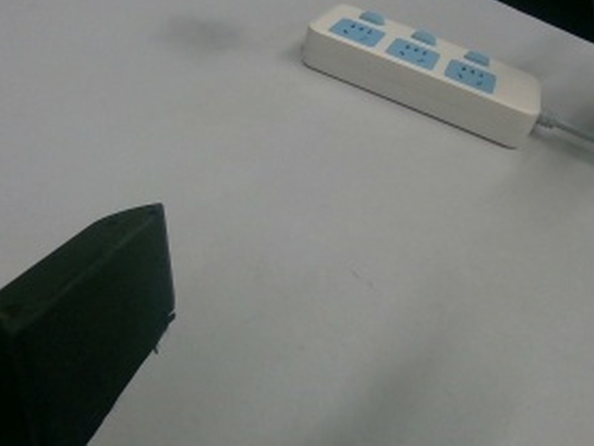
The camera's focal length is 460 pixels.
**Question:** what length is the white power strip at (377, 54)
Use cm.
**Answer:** about 16.3 cm

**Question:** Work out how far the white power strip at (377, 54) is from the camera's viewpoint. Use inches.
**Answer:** about 12.1 in

